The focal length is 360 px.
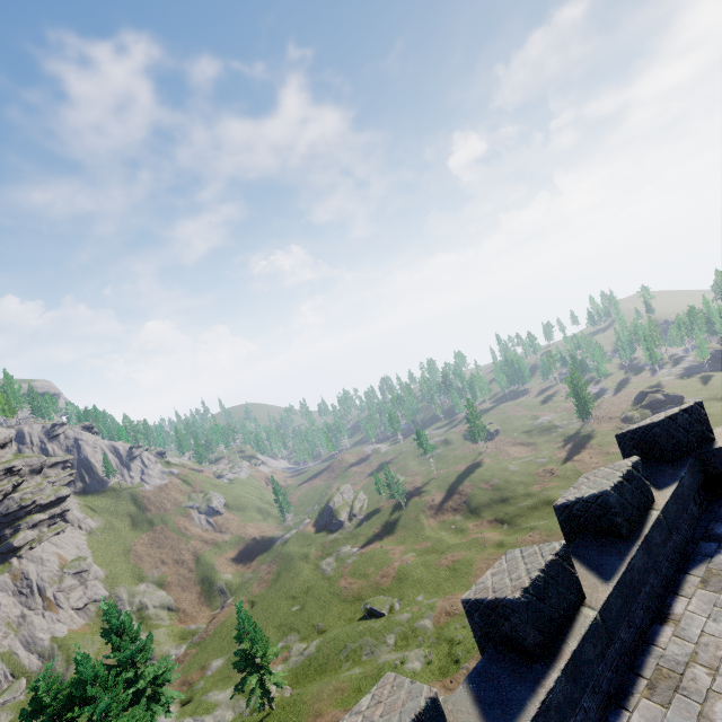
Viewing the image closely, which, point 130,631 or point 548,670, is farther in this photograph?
point 130,631

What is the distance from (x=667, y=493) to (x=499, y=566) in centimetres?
387

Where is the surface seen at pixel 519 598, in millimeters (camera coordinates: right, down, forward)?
(2072, 3104, 4719)

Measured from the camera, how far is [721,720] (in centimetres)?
435

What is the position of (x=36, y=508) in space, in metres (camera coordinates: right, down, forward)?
(-60.42, 27.43, 67.25)

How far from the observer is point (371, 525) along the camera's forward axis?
7369 centimetres

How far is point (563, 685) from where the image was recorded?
4.49m

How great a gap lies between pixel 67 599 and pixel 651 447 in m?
85.8

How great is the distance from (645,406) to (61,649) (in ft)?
373

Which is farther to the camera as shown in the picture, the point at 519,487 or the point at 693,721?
the point at 519,487

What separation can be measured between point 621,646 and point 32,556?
3493 inches

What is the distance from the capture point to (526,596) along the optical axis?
4785 millimetres

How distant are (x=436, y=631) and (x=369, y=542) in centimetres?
3111

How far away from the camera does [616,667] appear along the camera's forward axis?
5117mm

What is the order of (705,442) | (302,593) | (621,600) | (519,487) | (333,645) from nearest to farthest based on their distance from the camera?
1. (621,600)
2. (705,442)
3. (333,645)
4. (302,593)
5. (519,487)

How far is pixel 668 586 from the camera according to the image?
626 cm

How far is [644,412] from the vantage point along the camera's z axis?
75.6 metres

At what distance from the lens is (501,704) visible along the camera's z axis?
440cm

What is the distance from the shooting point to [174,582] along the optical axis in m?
70.4

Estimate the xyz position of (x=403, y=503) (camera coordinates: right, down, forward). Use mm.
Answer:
(8752, 29525, 74688)

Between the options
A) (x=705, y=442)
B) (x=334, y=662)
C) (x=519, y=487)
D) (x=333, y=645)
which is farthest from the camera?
(x=519, y=487)

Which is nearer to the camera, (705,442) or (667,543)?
(667,543)

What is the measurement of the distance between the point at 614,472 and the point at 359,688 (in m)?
38.3
